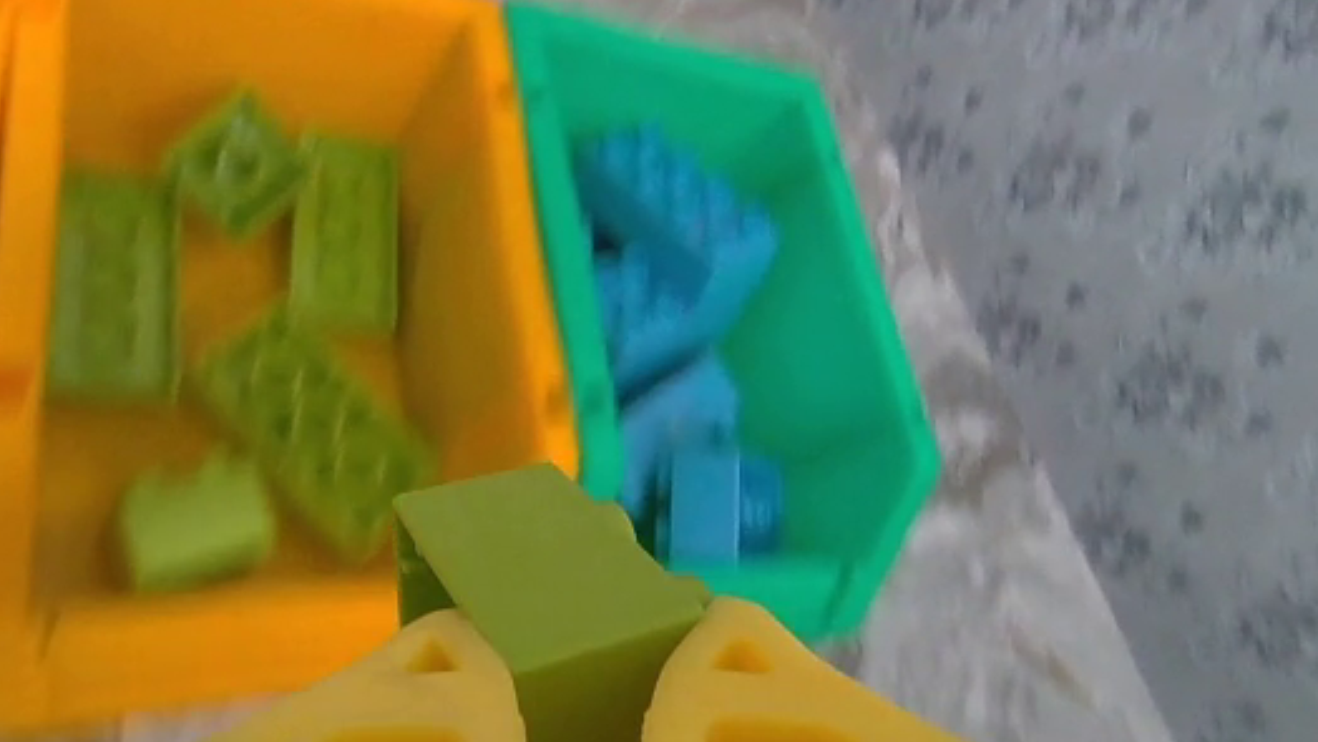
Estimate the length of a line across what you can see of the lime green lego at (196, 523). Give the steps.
Real size: about 3.3 cm
Opposite edges: (120, 544), (271, 503)
Size in pixels = sqrt((271 - 120)^2 + (544 - 503)^2) = 156 px
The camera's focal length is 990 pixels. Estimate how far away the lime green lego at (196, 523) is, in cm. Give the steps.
Distance from the camera = focal length * real size / size in pixels = 990 * 3.3 / 156 = 20.9 cm
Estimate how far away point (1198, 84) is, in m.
0.435
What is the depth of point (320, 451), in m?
0.256
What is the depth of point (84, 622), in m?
0.193
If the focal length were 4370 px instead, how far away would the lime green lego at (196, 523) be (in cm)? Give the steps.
Distance from the camera = focal length * real size / size in pixels = 4370 * 3.3 / 156 = 92.4 cm
